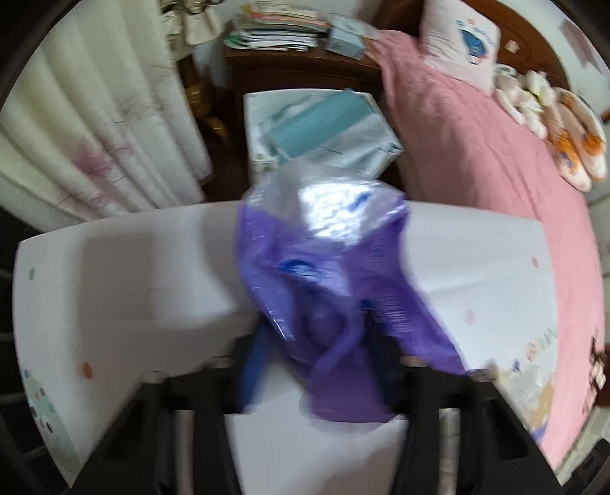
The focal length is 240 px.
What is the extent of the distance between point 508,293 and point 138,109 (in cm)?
64.1

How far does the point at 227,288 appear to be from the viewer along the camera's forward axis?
0.158 metres

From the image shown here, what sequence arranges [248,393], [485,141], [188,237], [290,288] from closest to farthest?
[248,393], [290,288], [188,237], [485,141]

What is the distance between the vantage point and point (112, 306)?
0.138 m

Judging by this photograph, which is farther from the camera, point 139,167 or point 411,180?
point 411,180

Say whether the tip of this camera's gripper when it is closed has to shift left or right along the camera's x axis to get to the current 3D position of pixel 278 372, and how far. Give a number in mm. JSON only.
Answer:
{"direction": "left", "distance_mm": 23}

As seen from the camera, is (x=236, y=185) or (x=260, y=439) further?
(x=236, y=185)

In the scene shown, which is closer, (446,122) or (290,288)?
(290,288)

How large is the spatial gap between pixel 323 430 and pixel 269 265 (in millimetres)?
130

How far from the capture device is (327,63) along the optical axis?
1.795 ft

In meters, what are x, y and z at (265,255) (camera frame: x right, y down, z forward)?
(-0.021, -0.001, 0.105)

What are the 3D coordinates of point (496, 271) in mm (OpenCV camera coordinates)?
(199, 14, 200)

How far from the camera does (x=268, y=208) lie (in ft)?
0.363

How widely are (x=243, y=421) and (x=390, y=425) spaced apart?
0.113 metres

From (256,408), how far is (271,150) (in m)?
0.523

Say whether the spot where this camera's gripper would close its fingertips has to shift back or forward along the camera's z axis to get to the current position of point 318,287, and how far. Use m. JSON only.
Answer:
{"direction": "back", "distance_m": 0.029}

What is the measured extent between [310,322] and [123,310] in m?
0.152

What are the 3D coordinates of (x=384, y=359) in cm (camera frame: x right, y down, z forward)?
(2.6, 3.6, 7.6)

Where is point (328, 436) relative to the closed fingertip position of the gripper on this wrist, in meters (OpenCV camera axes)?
(0.012, 0.097, 0.008)

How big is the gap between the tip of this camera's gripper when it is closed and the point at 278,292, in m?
0.036

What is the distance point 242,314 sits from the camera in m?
0.156

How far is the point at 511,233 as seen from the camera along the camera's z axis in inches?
8.71

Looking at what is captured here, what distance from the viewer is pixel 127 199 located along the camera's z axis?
37.6 cm

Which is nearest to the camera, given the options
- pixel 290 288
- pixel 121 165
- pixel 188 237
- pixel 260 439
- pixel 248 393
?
pixel 248 393

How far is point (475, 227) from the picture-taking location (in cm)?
21.0

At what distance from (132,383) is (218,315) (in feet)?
0.327

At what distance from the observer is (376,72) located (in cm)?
56.3
